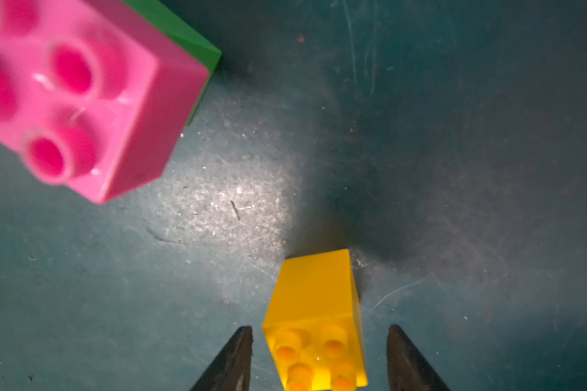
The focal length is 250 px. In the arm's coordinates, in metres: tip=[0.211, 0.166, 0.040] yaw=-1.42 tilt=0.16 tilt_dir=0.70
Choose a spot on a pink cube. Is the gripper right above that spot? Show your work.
Pink cube: pixel (73, 81)
Spot straight below the gripper: (313, 342)
Offset right in the picture ≈ -0.041 m
Offset up in the picture ≈ 0.083 m
Picture right, in the arm's axes = (cos(yaw), sin(yaw)) = (cos(-1.42), sin(-1.42)) = (0.150, -0.989)
Picture up, in the arm's axes = (-sin(yaw), cos(yaw)) = (0.989, 0.150)
Move = offset right × picture right + offset up × picture up = -0.041 × (0.150, -0.989) + 0.083 × (0.989, 0.150) = (0.076, 0.053) m
Target = tip + move = (0.211, 0.166) + (0.076, 0.053) = (0.287, 0.219) m
Distance to move = √(0.076² + 0.053²) = 0.093 m
Lined up (within 0.02 m)? 0.093 ≥ 0.02, so no
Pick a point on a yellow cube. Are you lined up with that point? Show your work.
Yellow cube: pixel (312, 328)
Spot straight below the gripper: (313, 342)
Offset right in the picture ≈ 0.000 m
Offset up in the picture ≈ 0.016 m
Picture right, in the arm's axes = (cos(yaw), sin(yaw)) = (cos(-1.42), sin(-1.42)) = (0.150, -0.989)
Picture up, in the arm's axes = (-sin(yaw), cos(yaw)) = (0.989, 0.150)
Move = offset right × picture right + offset up × picture up = 0.000 × (0.150, -0.989) + 0.016 × (0.989, 0.150) = (0.016, 0.002) m
Target = tip + move = (0.211, 0.166) + (0.016, 0.002) = (0.227, 0.168) m
Distance to move = √(0.016² + 0.002²) = 0.016 m
Lined up (within 0.02 m)? 0.016 < 0.02, so yes
